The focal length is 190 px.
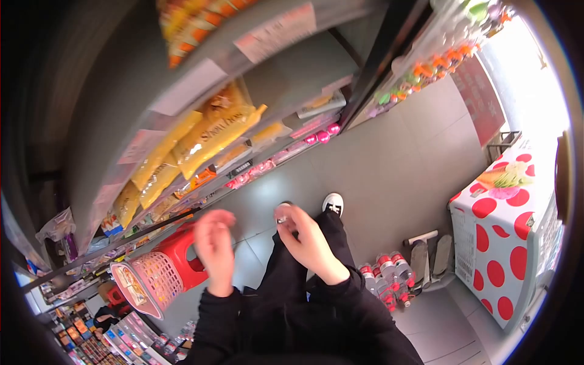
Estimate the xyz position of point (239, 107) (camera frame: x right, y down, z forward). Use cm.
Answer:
(-6.2, -9.6, 23.5)

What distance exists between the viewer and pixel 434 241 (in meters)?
0.917

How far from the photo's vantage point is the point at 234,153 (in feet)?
1.512

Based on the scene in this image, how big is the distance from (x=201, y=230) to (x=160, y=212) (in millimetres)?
389

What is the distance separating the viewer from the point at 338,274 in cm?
25.8

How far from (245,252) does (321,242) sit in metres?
1.100

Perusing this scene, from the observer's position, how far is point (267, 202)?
1244mm

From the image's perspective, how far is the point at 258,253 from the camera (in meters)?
1.215

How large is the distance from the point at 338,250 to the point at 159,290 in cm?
79.9

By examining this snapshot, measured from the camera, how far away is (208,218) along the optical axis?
271 mm

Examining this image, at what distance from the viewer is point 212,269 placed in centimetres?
25.2

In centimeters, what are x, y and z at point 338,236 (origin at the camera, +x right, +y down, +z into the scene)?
(20.3, 22.5, 67.2)

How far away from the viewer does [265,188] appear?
1268 millimetres

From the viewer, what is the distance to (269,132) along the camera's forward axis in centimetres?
43.0

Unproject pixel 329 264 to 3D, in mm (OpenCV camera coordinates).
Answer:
(68, 133, 262)

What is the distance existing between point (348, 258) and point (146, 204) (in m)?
0.645
